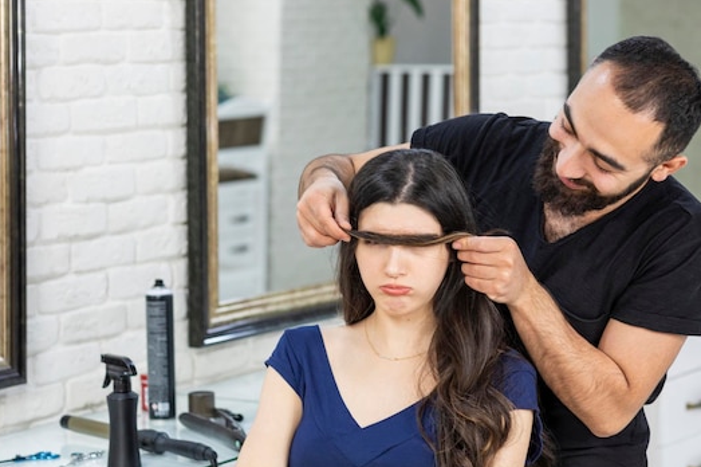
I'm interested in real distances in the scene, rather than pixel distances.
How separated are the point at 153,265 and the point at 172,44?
0.48 metres

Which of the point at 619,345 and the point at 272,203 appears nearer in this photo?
the point at 619,345

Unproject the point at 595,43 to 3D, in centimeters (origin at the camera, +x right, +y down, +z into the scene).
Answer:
(76, -59, 437)

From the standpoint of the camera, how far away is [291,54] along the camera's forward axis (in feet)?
11.0

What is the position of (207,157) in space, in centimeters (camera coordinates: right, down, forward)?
(-32, -17, 314)

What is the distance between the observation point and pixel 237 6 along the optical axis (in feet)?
10.4

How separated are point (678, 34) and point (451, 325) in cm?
271

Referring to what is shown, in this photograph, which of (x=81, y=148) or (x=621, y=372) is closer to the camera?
(x=621, y=372)

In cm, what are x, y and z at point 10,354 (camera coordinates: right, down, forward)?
(-67, 24, 280)

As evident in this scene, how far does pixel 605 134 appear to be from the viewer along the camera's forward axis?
2236 millimetres

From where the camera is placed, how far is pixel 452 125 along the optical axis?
258cm

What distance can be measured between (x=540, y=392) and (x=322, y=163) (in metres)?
0.57

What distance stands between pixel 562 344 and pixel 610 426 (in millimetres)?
182

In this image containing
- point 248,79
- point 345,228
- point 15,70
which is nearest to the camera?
point 345,228

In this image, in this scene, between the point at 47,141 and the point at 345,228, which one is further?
the point at 47,141

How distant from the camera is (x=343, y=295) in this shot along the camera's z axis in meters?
2.35

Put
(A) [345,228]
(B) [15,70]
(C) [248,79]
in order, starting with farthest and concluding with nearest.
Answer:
(C) [248,79] > (B) [15,70] > (A) [345,228]

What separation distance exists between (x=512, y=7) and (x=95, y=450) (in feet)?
6.46

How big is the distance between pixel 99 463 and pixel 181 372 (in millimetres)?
608

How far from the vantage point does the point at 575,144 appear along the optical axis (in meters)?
2.28

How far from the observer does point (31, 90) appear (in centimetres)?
283

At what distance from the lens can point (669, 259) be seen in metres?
2.31

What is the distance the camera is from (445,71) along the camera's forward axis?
383cm
